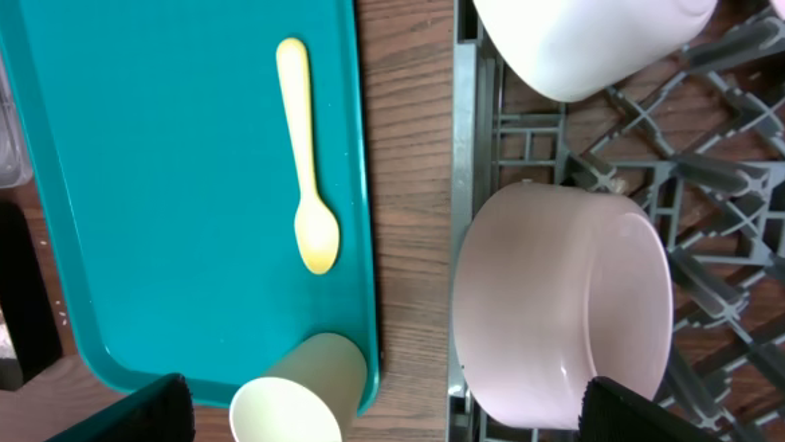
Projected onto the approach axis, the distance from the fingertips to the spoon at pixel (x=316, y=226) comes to 21.3 cm.
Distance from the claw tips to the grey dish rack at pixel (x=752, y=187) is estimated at 16.4 cm.
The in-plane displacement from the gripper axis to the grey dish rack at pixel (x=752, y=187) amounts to 13.8 cm right and 2.2 cm up.
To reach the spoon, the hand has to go left.
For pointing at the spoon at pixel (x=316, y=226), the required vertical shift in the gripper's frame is down.
